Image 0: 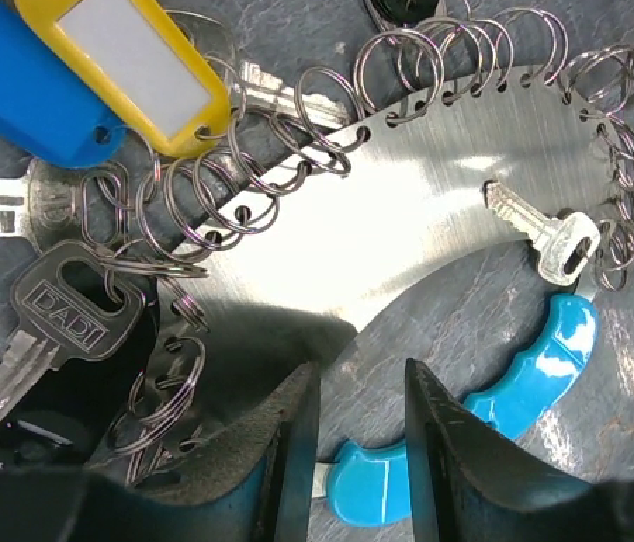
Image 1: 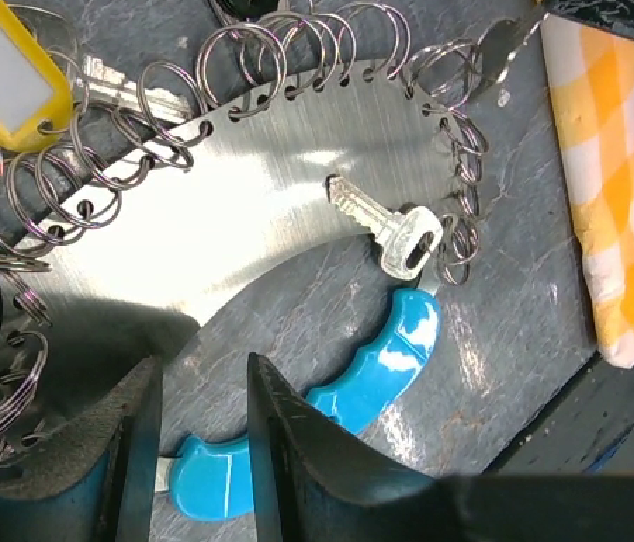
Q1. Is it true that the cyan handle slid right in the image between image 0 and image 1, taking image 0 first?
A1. no

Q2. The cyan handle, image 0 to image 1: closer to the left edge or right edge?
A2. left edge

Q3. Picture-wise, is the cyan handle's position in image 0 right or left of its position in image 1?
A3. right

